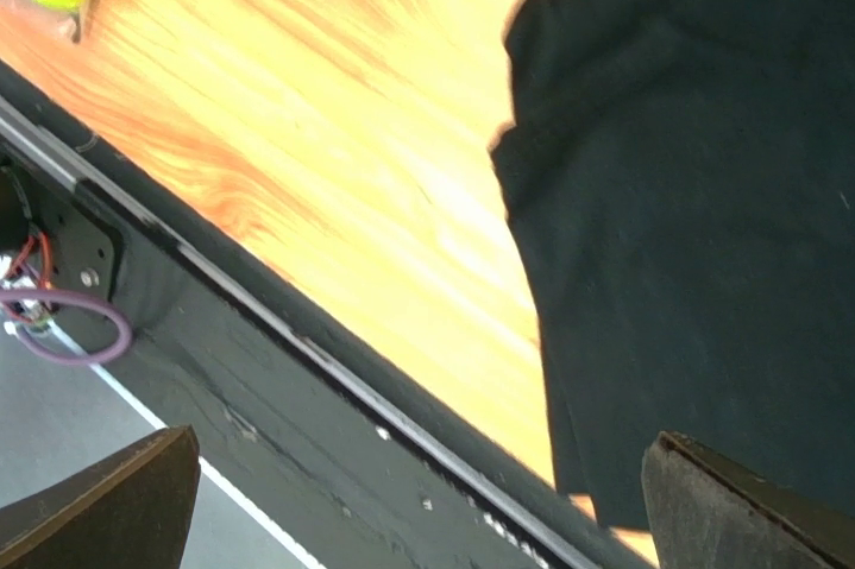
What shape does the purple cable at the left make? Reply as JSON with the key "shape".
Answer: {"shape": "loop"}
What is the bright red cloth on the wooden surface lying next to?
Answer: The cloth is dark, nearly black, not red; it's by the black edge.
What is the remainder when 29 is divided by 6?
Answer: The remainder is 5.
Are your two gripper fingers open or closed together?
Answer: My gripper fingers are open, with a wide gap between them.
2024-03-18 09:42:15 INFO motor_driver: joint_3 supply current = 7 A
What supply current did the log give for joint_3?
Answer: The log gave a supply current of 7 A for joint_3.
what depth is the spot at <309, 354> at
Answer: Around 42.8 cm.
